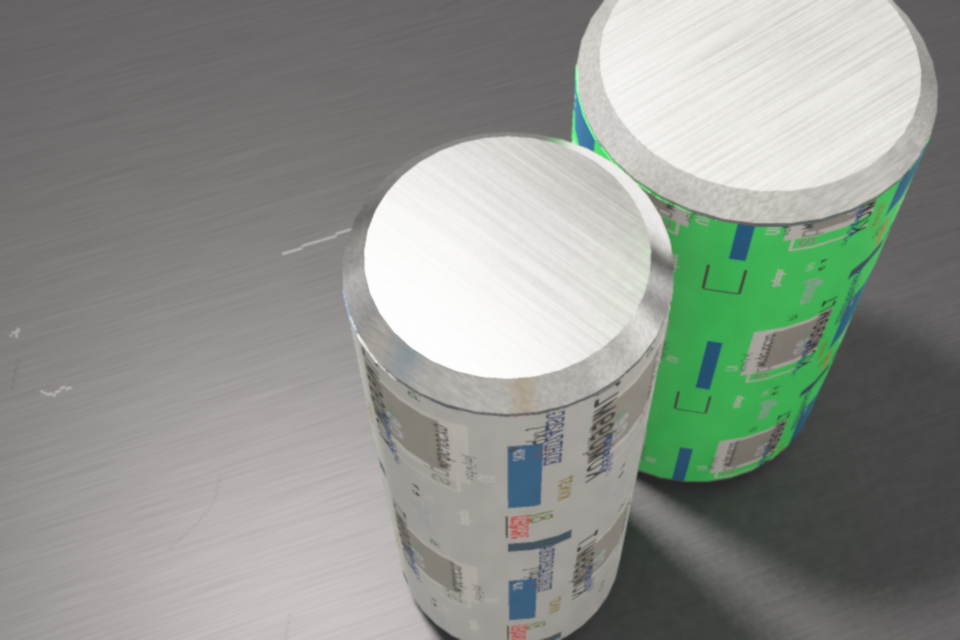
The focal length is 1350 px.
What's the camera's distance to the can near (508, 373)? That's 20.2 centimetres.
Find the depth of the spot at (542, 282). 21.0 centimetres or so.
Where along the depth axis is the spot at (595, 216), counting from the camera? It's about 21.6 centimetres away.
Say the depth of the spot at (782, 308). Somewhere near 26.0 centimetres.
